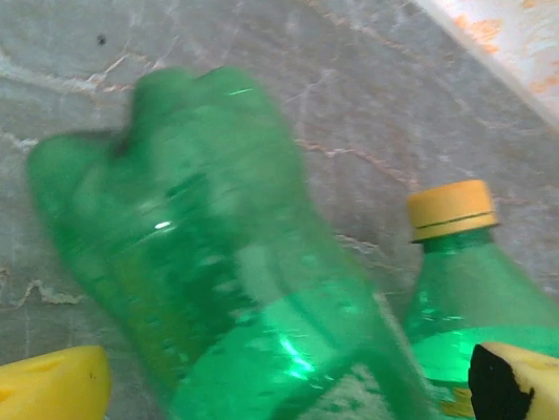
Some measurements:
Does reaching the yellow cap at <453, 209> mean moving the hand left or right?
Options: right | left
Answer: right
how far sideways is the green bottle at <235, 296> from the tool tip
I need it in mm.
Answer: Left: 10 mm.
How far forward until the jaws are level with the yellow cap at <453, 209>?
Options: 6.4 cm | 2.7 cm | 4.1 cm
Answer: 6.4 cm
